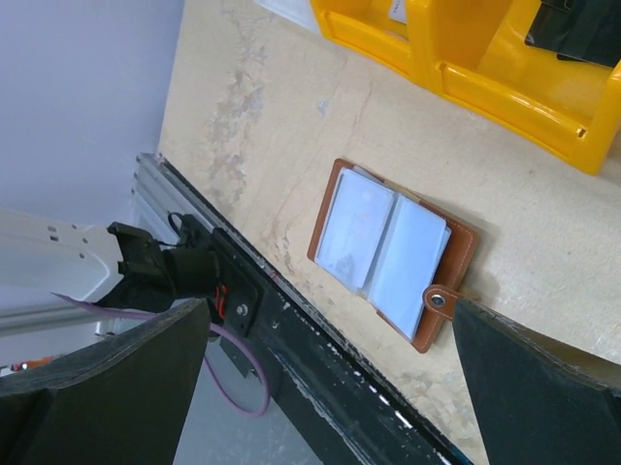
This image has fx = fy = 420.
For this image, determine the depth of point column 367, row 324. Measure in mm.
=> 372 mm
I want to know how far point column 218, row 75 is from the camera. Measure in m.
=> 0.542 m
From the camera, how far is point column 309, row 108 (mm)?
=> 419 mm
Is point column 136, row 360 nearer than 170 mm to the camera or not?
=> yes
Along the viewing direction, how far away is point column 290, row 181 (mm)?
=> 444 mm
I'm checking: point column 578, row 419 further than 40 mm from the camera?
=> yes
